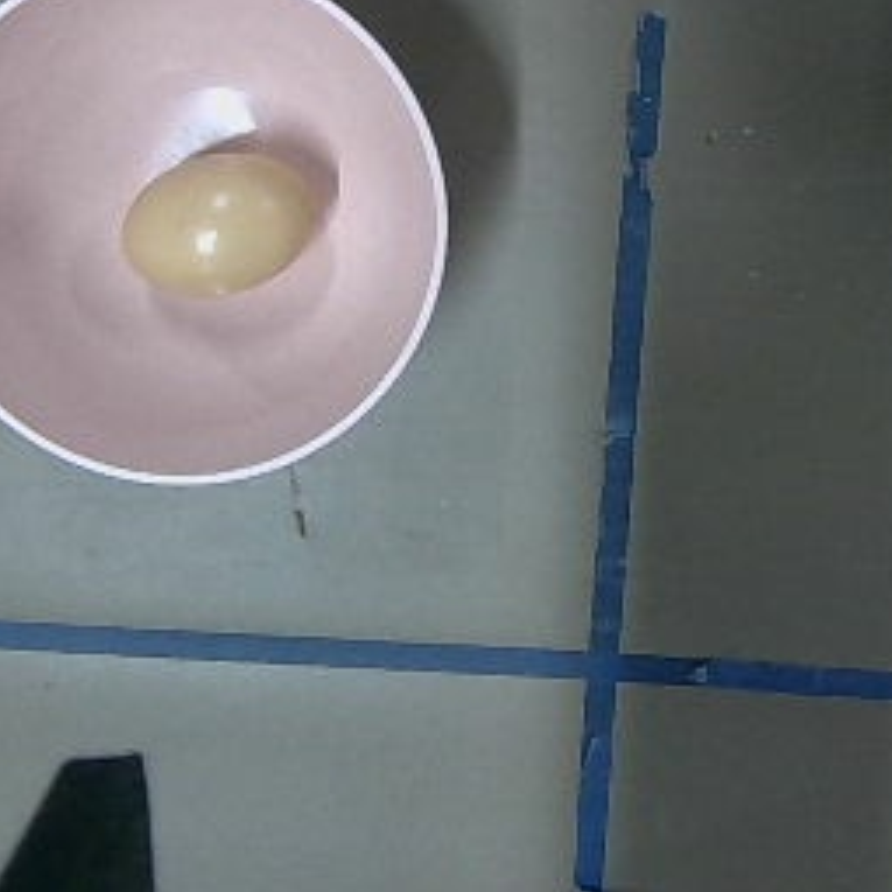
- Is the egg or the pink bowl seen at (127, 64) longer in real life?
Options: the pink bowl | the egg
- the pink bowl
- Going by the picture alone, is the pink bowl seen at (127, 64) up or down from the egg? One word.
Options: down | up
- up
